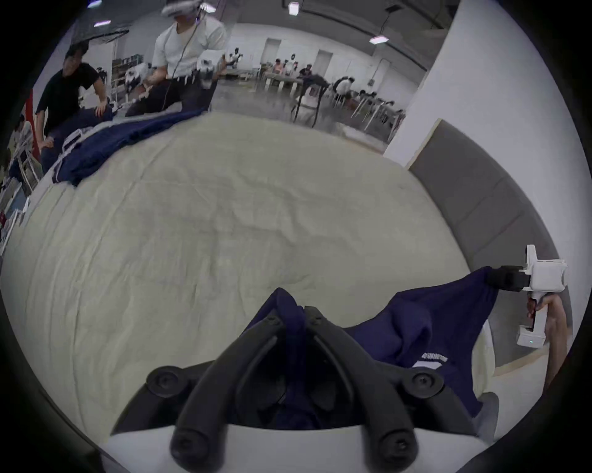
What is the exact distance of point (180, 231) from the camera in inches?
10.45

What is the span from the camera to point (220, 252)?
26.7 centimetres

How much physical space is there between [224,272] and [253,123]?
0.71 meters

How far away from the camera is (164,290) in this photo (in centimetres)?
20.1

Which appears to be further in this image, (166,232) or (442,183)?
(442,183)

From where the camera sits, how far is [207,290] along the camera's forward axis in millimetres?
225

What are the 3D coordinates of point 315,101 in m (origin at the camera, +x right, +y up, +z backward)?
(0.296, 2.129, -2.201)

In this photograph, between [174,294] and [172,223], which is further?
[172,223]

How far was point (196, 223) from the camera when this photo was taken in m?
0.28

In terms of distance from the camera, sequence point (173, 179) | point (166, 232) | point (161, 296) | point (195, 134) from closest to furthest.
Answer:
point (161, 296)
point (166, 232)
point (173, 179)
point (195, 134)

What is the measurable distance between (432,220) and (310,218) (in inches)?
22.99

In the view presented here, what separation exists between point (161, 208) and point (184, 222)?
69mm

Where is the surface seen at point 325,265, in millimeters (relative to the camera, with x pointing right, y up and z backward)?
(52, -52, -309)

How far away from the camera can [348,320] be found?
10.11 inches

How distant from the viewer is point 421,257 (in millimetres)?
413

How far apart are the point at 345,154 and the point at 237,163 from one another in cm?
47.7

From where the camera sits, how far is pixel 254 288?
25.0cm

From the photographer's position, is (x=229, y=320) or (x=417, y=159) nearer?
(x=229, y=320)

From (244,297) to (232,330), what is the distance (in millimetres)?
53

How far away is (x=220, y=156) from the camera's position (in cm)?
43.1

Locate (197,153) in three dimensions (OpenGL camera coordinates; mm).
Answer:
(-286, 243, -417)

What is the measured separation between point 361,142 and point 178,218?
10.990 ft

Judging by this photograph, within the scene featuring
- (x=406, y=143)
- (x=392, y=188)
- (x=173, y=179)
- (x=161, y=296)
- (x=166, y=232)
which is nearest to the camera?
(x=161, y=296)
